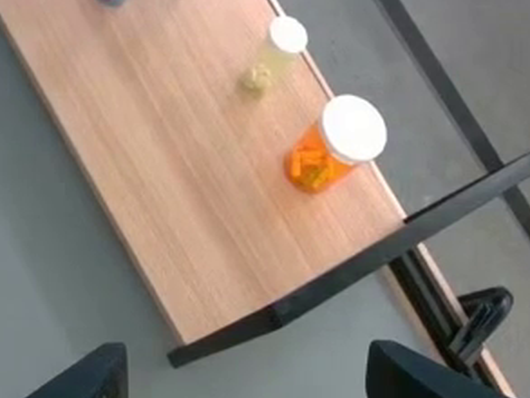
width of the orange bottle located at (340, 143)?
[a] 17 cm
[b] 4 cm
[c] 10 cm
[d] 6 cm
[b] 4 cm
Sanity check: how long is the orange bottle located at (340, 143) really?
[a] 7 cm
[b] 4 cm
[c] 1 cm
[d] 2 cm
[a] 7 cm
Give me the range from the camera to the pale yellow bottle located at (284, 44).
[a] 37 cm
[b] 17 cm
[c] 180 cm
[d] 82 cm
[a] 37 cm
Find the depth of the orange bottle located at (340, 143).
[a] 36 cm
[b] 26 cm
[a] 36 cm
